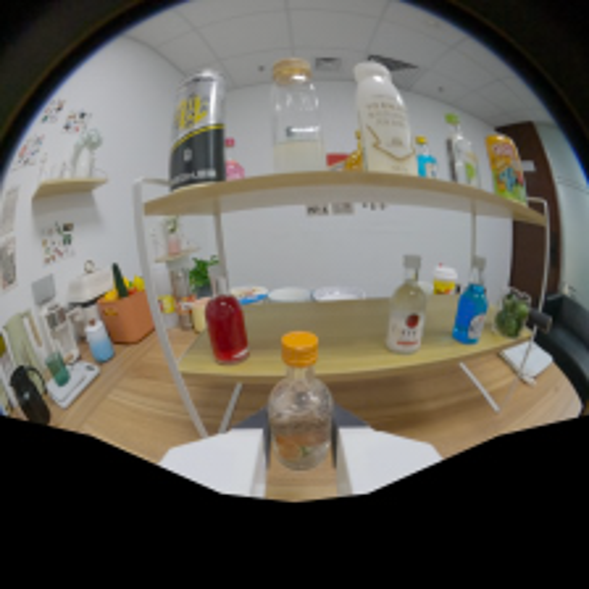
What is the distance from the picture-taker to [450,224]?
5.955ft

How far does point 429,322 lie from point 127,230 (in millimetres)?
1311

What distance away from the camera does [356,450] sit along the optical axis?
0.07 metres

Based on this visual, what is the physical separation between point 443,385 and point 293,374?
40.5 cm

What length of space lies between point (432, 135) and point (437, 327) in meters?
2.42

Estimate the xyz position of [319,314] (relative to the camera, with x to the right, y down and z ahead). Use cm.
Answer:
(3.6, 2.6, 33.3)

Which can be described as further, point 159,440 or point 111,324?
point 111,324

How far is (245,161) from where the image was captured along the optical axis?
5.763ft

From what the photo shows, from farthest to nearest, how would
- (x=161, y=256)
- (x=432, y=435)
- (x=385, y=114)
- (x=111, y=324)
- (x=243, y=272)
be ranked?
(x=243, y=272) → (x=161, y=256) → (x=111, y=324) → (x=432, y=435) → (x=385, y=114)

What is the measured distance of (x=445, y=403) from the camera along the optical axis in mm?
304

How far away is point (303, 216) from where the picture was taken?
1898 mm

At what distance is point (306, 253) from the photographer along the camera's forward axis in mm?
2000

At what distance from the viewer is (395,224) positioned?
73.54 inches

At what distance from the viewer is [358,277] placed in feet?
6.70

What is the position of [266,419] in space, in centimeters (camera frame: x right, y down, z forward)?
(-1.5, 6.5, 10.8)

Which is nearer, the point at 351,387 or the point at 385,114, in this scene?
the point at 385,114

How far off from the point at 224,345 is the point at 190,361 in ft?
0.17
